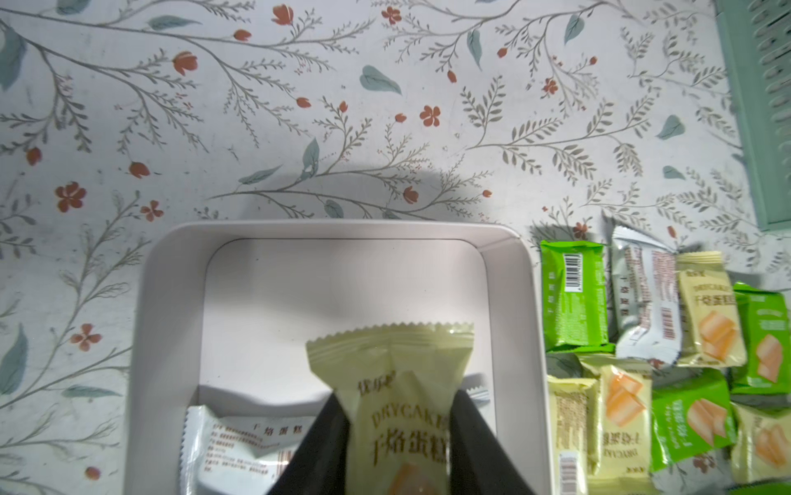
depth of the white storage box
In meters, please. Use a full sentence. -> The white storage box lies at roughly 0.174 m from the camera.
The white packet @ x=644, y=260 — how wide is it in reality? In meters, please. Use a full sentence. -> Edge to edge, the white packet @ x=644, y=260 spans 0.045 m.
Depth of the white packet @ x=644, y=260 from the viewer? In meters, please. Use a full sentence. -> The camera is separated from the white packet @ x=644, y=260 by 0.199 m.
If you stretched a string from the white storage box @ x=248, y=287 straight to the pale yellow packet @ x=712, y=347, how long would it be? In meters, please. Use a full sentence. -> The vector from the white storage box @ x=248, y=287 to the pale yellow packet @ x=712, y=347 has a length of 0.326 m.
If I'm looking through this camera, how far away is the pale yellow packet @ x=712, y=347? In meters, please. Use a full sentence. -> The depth at the pale yellow packet @ x=712, y=347 is 0.200 m.
